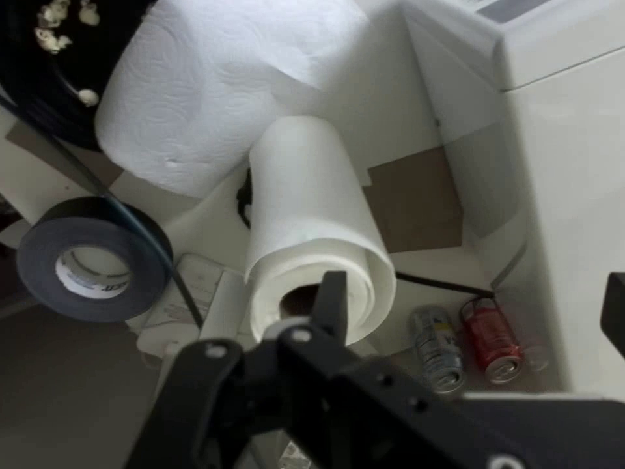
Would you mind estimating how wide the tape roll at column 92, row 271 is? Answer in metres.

0.148 metres

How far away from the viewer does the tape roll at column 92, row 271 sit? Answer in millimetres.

590 millimetres

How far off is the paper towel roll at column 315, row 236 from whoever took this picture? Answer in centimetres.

29.5 centimetres

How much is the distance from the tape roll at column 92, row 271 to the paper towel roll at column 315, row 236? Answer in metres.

0.435 metres

